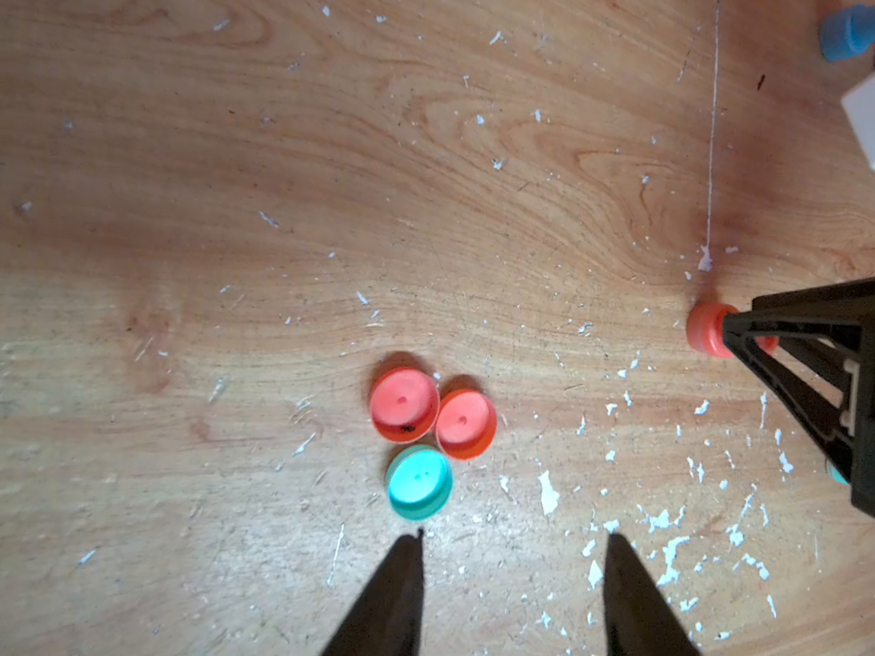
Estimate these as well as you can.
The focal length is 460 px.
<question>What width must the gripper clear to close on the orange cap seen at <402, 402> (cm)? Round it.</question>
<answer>3 cm or so.</answer>
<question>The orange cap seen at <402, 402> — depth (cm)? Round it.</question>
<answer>Roughly 18 cm from the viewpoint.</answer>
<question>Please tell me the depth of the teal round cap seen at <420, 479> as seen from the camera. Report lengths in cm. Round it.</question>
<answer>Its depth is about 18 cm.</answer>
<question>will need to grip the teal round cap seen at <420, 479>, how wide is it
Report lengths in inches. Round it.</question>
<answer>About 1 in across.</answer>
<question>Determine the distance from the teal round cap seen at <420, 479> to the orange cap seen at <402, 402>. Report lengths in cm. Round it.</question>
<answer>3 cm</answer>
